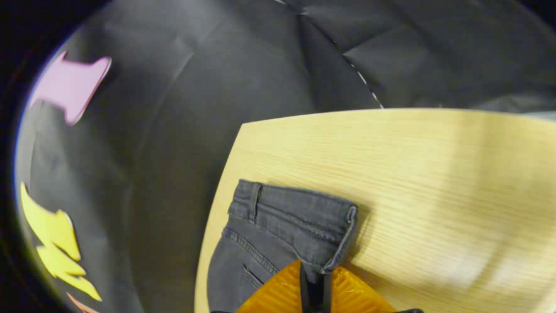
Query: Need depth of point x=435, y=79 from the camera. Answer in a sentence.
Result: In camera coordinates, point x=435, y=79 has a depth of 48.6 centimetres.
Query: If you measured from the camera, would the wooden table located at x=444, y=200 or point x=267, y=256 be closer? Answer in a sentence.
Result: Between the wooden table located at x=444, y=200 and point x=267, y=256, the one more in the foreground is the wooden table located at x=444, y=200.
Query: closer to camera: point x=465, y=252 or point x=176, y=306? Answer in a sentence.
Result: Looking at point x=465, y=252 and point x=176, y=306, the camera sits closer to point x=465, y=252.
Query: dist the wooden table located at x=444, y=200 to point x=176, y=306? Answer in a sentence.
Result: The straight-line distance between the wooden table located at x=444, y=200 and point x=176, y=306 is 67.1 centimetres.
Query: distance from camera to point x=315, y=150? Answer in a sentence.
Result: Point x=315, y=150 has a depth from the camera of 20.4 centimetres.
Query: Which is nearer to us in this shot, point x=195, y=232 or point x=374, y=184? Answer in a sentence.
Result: Comparing point x=195, y=232 and point x=374, y=184, the smaller distance from the camera belongs to point x=374, y=184.
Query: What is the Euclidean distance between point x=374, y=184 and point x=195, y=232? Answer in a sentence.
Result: Taking depth into account, point x=374, y=184 and point x=195, y=232 are 43.6 centimetres apart.
